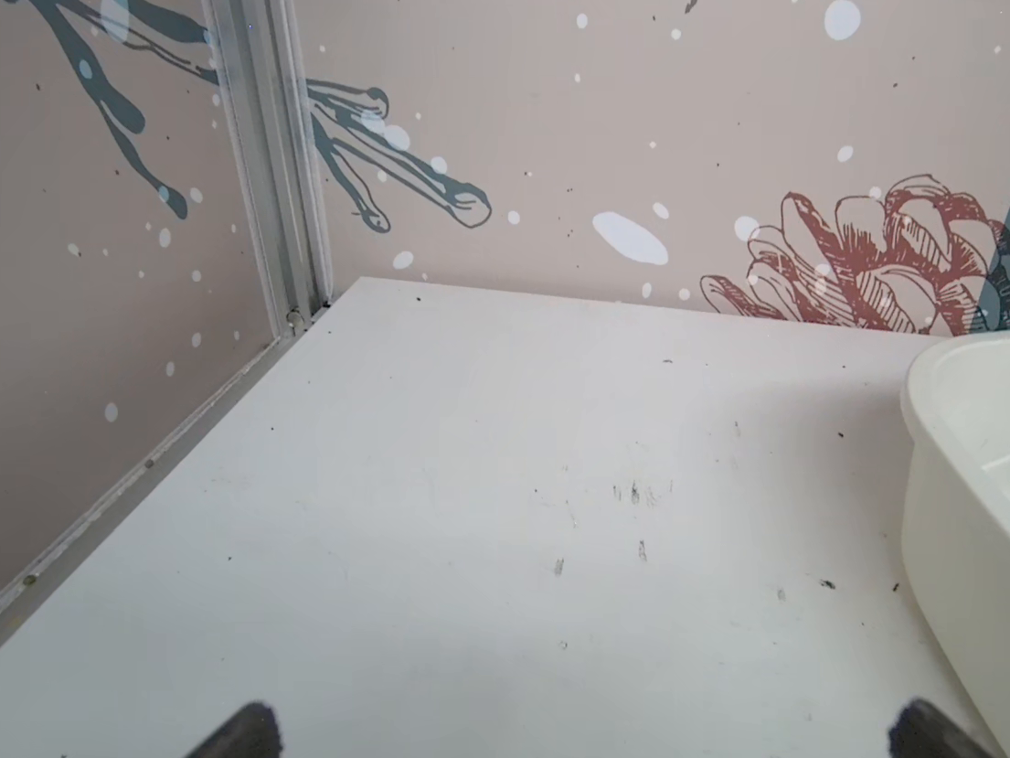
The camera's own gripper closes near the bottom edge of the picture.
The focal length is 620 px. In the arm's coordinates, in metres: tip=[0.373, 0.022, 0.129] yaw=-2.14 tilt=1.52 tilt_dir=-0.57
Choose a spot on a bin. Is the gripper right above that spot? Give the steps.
Bin: pixel (972, 507)
Going straight down, the gripper lands: below the picture
Gap right in the picture ≈ 0.129 m
Gap up in the picture ≈ 0.094 m
Picture right, in the arm's axes = (cos(yaw), sin(yaw)) = (cos(-2.14), sin(-2.14)) = (-0.539, -0.842)
Picture up, in the arm's axes = (-sin(yaw), cos(yaw)) = (0.842, -0.539)
Move = gap right × picture right + gap up × picture up = 0.129 × (-0.539, -0.842) + 0.094 × (0.842, -0.539) = (0.010, -0.159) m
Target = tip + move = (0.373, 0.022) + (0.010, -0.159) = (0.383, -0.137) m
Distance to move = √(0.010² + (-0.159)²) = 0.159 m
Lined up (within 0.02 m)? 0.159 ≥ 0.02, so no
